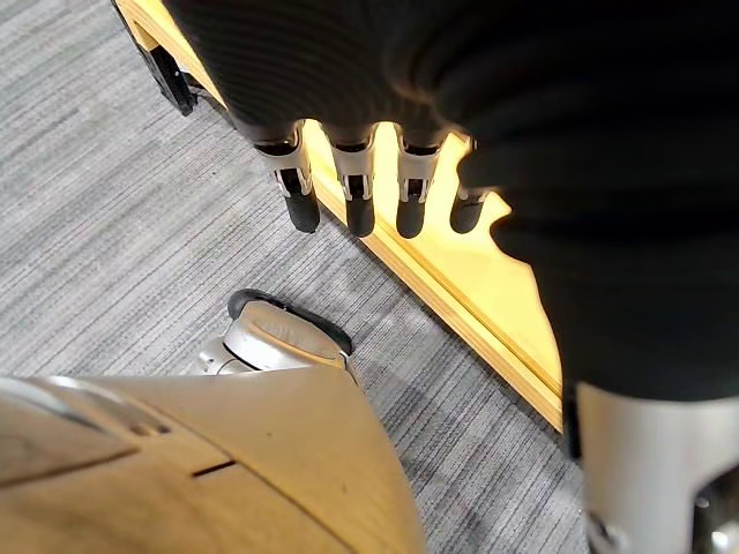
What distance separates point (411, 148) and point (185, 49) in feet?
1.35

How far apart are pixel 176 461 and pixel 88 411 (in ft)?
0.10

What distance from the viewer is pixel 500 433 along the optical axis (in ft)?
1.79

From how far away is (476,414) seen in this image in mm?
546

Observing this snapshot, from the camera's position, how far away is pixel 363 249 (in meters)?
0.57

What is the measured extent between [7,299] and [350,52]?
67.4cm

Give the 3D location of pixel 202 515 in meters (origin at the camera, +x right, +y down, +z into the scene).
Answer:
(-0.047, 0.060, 0.093)

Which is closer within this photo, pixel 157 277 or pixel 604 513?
pixel 604 513

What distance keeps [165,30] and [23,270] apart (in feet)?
1.30

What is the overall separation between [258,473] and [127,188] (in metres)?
0.59

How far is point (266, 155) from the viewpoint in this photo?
4.86 inches

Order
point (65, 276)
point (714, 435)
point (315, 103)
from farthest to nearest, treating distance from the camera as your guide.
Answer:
point (65, 276) → point (315, 103) → point (714, 435)

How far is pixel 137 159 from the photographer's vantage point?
0.55 metres

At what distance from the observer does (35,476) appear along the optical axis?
78 millimetres

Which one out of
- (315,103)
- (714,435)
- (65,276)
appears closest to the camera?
(714,435)

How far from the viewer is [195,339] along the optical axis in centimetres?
51.3

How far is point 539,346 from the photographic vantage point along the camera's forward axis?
1.213 feet

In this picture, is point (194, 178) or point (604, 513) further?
point (194, 178)

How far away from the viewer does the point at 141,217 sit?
1.760 ft

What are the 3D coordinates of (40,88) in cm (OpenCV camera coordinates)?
(-54.8, -32.3, 55.3)

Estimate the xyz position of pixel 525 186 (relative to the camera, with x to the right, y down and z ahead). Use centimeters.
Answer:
(2.4, -1.7, 5.8)

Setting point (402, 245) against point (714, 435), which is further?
point (402, 245)

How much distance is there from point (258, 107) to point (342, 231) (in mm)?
487
